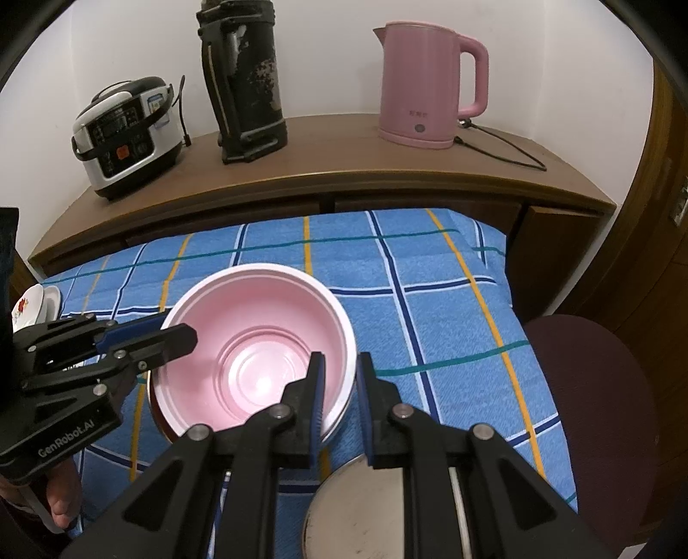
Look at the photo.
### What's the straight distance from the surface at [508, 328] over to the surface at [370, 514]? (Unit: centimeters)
It's about 19.5 cm.

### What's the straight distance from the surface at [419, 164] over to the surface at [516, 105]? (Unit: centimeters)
It's about 61.8 cm.

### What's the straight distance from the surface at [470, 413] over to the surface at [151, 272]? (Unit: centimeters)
It's about 36.3 cm.

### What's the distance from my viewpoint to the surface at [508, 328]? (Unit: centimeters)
Roughly 20.7 cm.

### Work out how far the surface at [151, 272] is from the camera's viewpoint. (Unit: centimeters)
About 26.7 cm.

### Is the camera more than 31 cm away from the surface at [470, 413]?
No.

